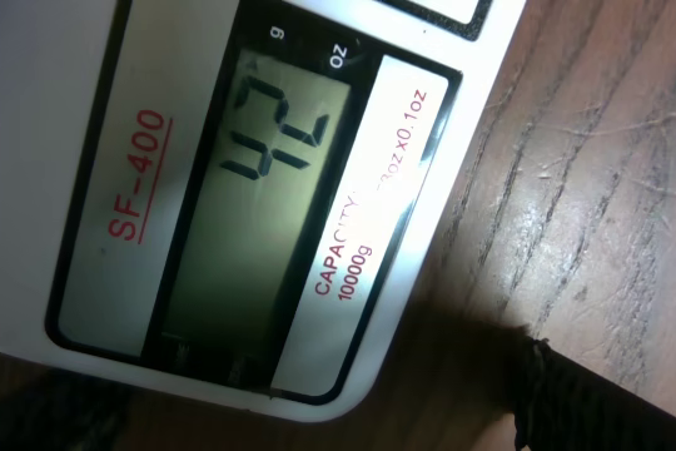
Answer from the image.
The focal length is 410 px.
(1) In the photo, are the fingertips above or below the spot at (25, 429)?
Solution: above
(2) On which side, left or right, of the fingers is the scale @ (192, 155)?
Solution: left
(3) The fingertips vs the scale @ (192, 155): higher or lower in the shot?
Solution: lower
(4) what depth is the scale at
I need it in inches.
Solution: 2.8
